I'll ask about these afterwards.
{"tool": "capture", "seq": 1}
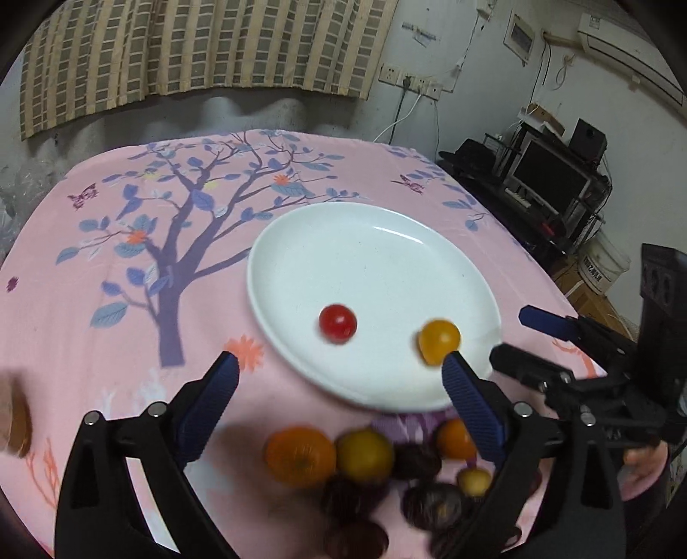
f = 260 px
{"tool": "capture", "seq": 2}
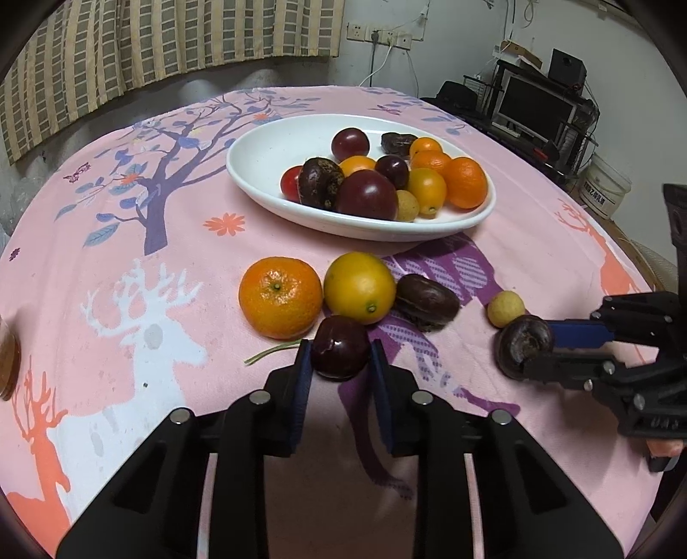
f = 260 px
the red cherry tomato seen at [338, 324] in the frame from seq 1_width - 30 millimeters
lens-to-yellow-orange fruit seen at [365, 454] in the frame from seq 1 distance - 132 millimeters
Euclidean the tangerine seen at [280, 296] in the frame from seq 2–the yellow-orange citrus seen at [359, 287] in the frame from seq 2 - 37 millimeters
